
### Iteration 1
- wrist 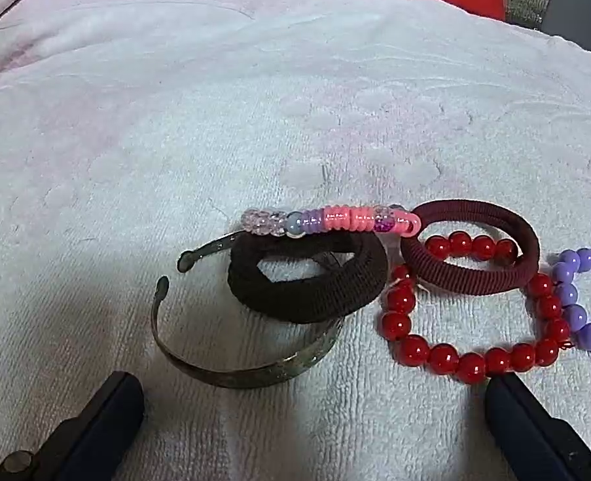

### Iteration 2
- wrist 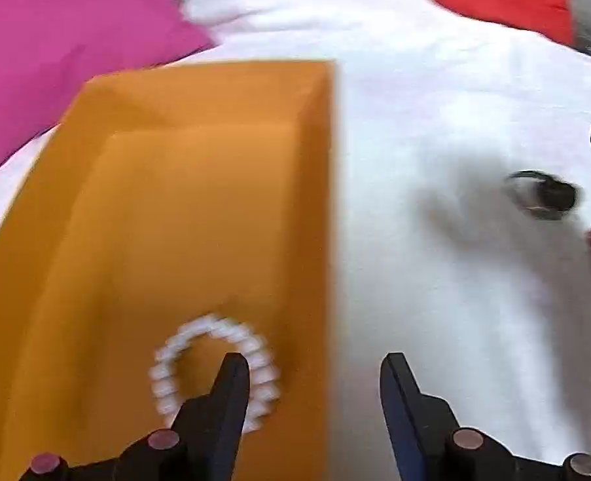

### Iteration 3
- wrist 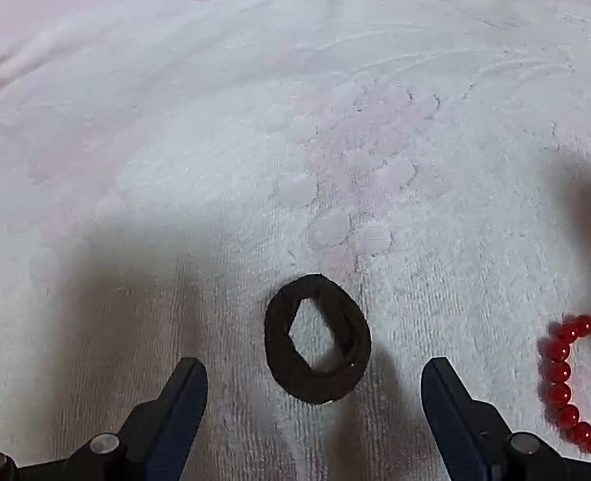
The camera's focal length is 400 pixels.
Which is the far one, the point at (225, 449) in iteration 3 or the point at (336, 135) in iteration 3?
The point at (336, 135) in iteration 3
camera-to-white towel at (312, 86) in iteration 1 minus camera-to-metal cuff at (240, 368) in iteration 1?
~4.7 in
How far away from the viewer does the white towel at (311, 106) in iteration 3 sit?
~8.8 in
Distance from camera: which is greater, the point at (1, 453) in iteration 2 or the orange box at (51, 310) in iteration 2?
The orange box at (51, 310) in iteration 2
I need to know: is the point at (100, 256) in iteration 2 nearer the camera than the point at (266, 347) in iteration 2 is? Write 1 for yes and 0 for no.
0
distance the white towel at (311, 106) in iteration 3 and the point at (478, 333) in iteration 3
~6.0 in
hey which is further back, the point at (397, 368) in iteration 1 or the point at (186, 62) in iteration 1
The point at (186, 62) in iteration 1
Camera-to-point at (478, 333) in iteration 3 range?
~5.6 in
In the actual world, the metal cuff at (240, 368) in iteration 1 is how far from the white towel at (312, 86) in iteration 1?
~6.9 in
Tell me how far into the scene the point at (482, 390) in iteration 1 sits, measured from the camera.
~4.0 in
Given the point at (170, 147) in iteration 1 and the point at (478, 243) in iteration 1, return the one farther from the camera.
The point at (170, 147) in iteration 1
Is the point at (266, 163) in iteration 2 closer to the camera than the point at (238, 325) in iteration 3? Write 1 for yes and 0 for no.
0
